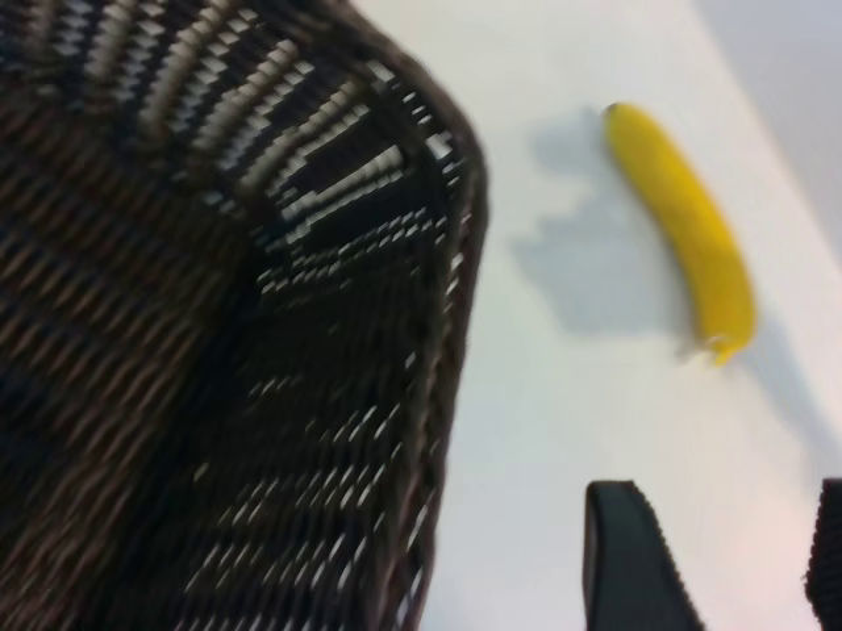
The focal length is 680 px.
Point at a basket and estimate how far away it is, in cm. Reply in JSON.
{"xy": [244, 187], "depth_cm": 28.3}
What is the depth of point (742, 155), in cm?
58.7
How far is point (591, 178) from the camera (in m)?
0.44
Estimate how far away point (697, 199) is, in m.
0.45
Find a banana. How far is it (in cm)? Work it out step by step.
Pixel: (650, 161)
Opposite edges: (631, 105), (742, 346)
Apparent span = √((742 - 631)² + (346 - 105)²) = 265 px
Actual span ≈ 17.2 cm
Distance = focal length × actual span / apparent span = 680 × 17.2 / 265 = 44.1 cm
